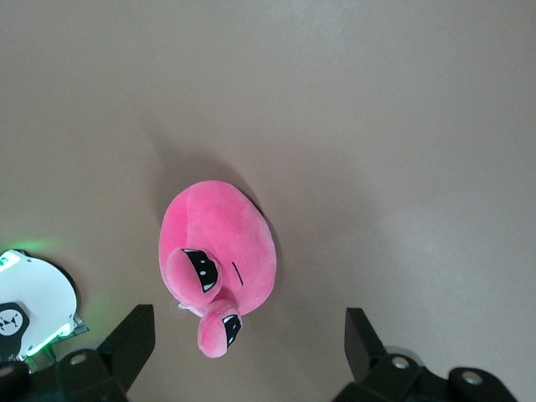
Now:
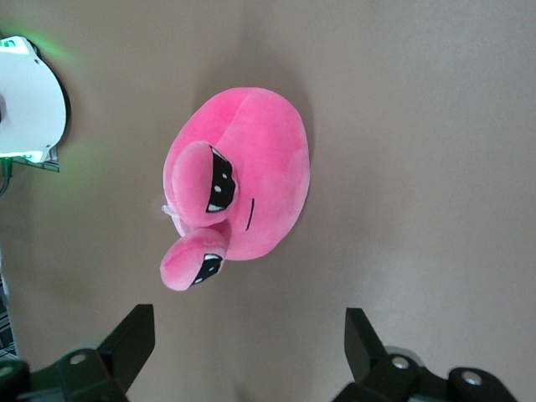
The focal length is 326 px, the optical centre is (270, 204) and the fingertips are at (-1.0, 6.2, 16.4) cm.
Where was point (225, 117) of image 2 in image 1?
[182, 221]
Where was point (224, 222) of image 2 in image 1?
[222, 290]
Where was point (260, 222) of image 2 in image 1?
[249, 273]
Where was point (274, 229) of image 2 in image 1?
[262, 271]
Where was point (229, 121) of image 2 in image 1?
[185, 222]
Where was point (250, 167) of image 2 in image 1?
[218, 243]
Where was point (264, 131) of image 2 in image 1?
[212, 214]
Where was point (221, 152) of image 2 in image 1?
[192, 247]
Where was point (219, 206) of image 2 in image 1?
[211, 283]
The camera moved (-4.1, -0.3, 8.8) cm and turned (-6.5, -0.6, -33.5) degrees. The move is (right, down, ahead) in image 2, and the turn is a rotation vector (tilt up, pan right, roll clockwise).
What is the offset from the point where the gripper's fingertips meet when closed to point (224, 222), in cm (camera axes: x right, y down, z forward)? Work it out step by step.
Match in image 1: (222, 290)
Lens distortion: small
With the camera's turn undone = (222, 290) rotated by (6.5, 0.6, 33.5) degrees = (198, 215)
Shift in x = 198 − 224 = -26 px
Pixels from centre = 198 − 270 = -72 px
Depth = (focal length × move right − pixels from centre × move ahead) ÷ shift = (326 × (-4.1) − (-72) × 8.8) ÷ (-26) = (-1336.6 − (-633.6)) ÷ (-26) = -703 ÷ (-26) = 27.0 cm
Right of the camera = (x − centre x) × depth ÷ focal length = (224 − 270) × 27.0 ÷ 326 = -3.8 cm
Down from the camera = (y − centre y) × depth ÷ focal length = (222 − 204) × 27.0 ÷ 326 = 1.5 cm
From the fingertips = (right, down, depth) − fingertips = (-3.8, 1.5, 27.0) − (-1.0, 6.2, 16.4) = (-2.8, -4.7, 10.6) cm
Between the fingers? no
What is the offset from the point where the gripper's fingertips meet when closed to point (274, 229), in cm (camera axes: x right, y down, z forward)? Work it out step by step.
Match in image 1: (262, 271)
Lens distortion: small
With the camera's turn undone = (262, 271) rotated by (6.5, 0.6, 33.5) degrees = (241, 221)
Shift in x = 241 − 274 = -33 px
Pixels from centre = 241 − 270 = -29 px
Depth = (focal length × move right − pixels from centre × move ahead) ÷ shift = (326 × (-4.1) − (-29) × 8.8) ÷ (-33) = (-1336.6 − (-255.2)) ÷ (-33) = -1081.4 ÷ (-33) = 32.8 cm
Right of the camera = (x − centre x) × depth ÷ focal length = (274 − 270) × 32.8 ÷ 326 = 0.4 cm
Down from the camera = (y − centre y) × depth ÷ focal length = (229 − 204) × 32.8 ÷ 326 = 2.5 cm
From the fingertips = (right, down, depth) − fingertips = (0.4, 2.5, 32.8) − (-1.0, 6.2, 16.4) = (1.4, -3.7, 16.4) cm
Between the fingers? no
